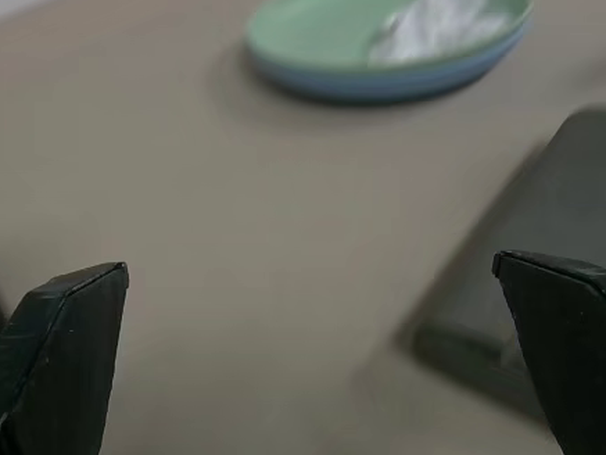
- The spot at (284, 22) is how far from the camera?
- Somewhere near 0.446 meters.
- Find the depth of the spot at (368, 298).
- Around 0.226 meters.
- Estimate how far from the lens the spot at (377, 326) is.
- The camera is 0.215 meters from the spot at (377, 326).
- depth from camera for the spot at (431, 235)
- The depth is 0.248 meters.
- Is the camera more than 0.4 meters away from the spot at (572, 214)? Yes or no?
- no
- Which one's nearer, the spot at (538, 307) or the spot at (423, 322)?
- The spot at (538, 307) is the nearer one.
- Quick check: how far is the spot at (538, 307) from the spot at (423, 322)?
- That's roughly 0.106 meters.
